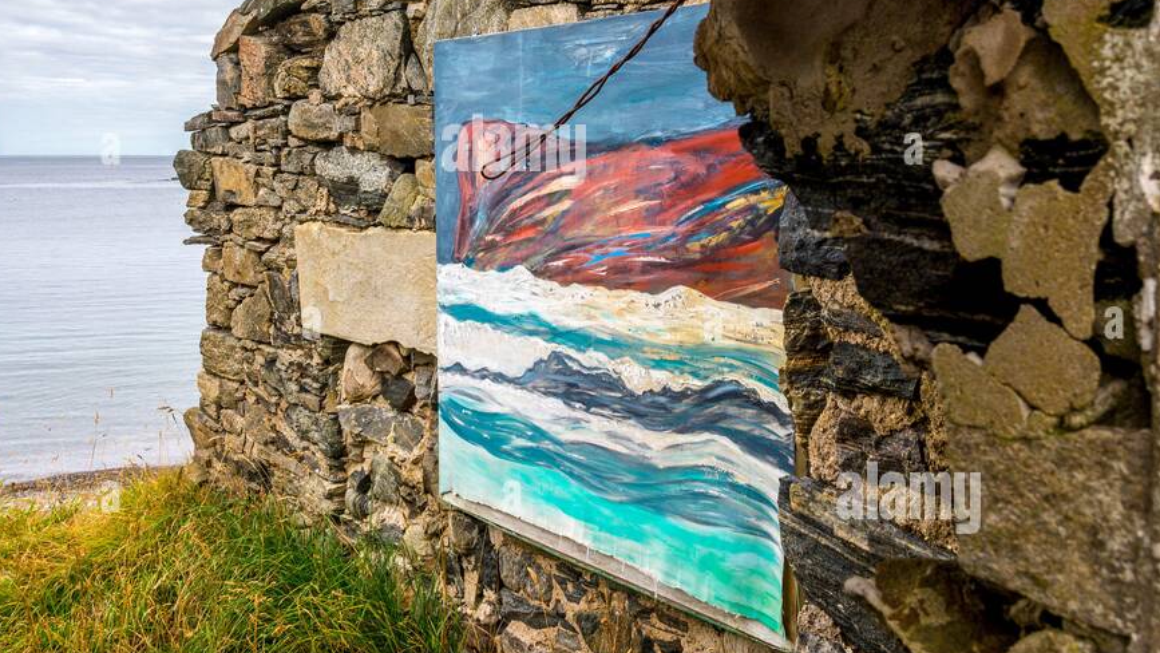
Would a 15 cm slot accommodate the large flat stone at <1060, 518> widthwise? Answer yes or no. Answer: No.
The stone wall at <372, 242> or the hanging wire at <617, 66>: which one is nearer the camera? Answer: The hanging wire.
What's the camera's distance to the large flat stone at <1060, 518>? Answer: 131 cm.
